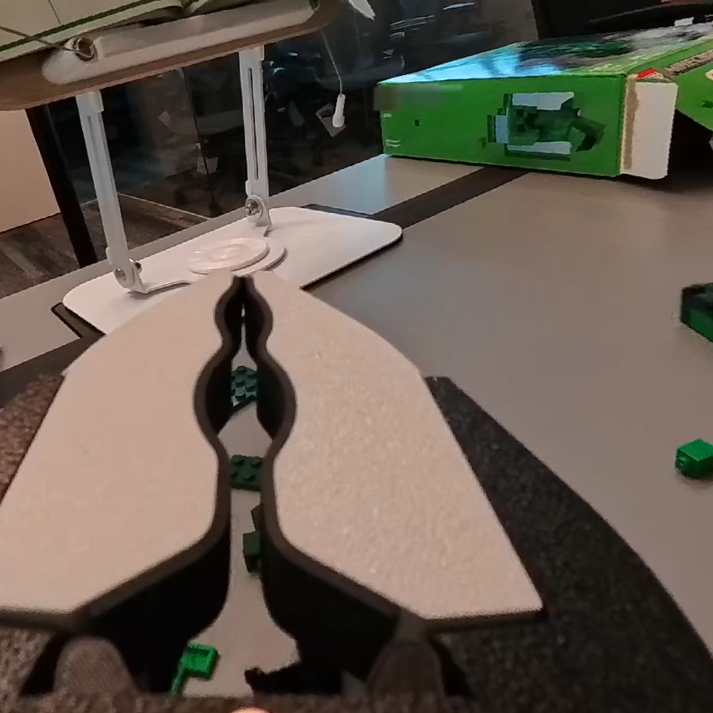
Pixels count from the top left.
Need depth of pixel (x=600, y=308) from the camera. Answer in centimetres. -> Somewhere near 33.9 centimetres.
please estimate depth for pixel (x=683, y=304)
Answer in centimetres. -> 31.0 centimetres, roughly.
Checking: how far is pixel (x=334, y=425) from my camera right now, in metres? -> Around 0.089 metres.
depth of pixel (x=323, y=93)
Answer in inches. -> 140.7 inches.
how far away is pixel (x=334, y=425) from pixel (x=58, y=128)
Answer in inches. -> I'd say 162.3 inches.
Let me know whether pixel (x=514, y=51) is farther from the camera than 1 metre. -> no
